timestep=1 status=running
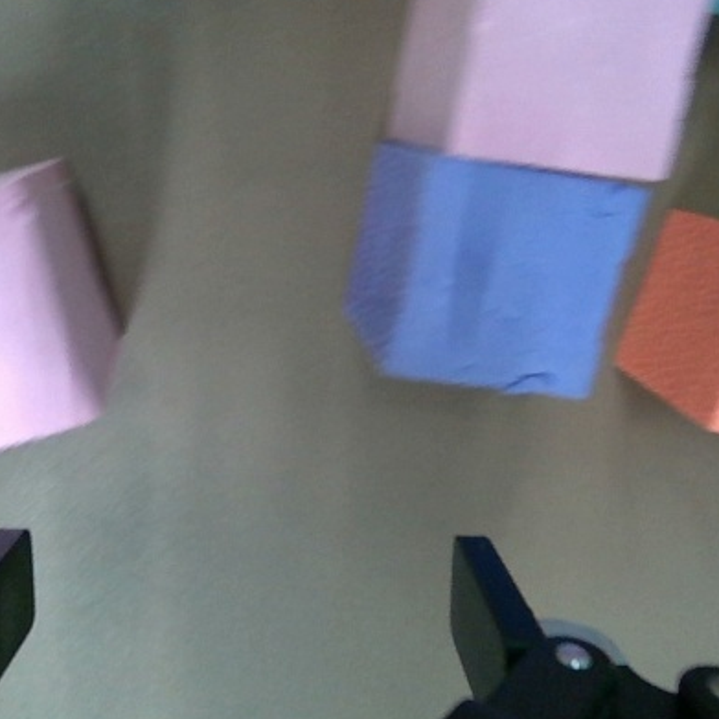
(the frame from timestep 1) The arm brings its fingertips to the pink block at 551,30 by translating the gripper 0.073 m to the right, 0.127 m up and 0.017 m forward.
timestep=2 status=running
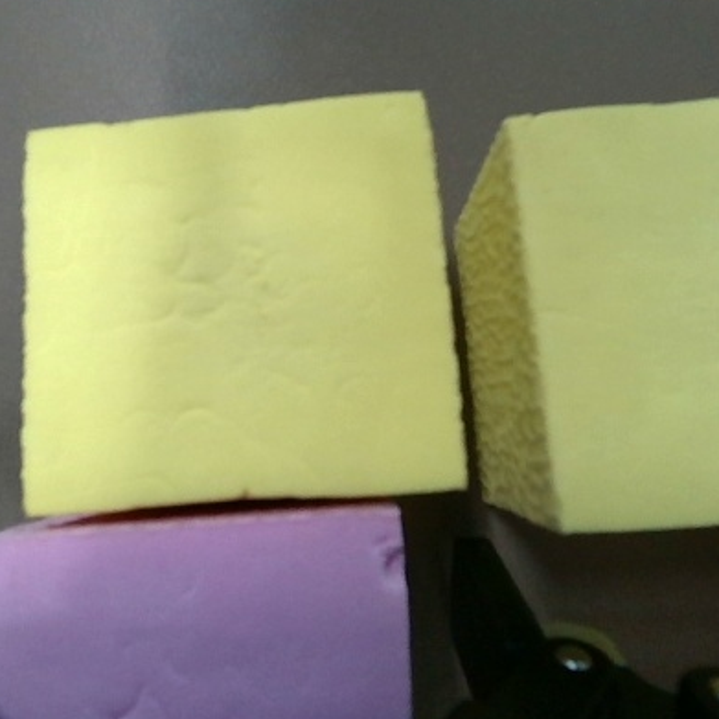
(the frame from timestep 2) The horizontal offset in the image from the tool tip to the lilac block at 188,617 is 0.003 m to the left.
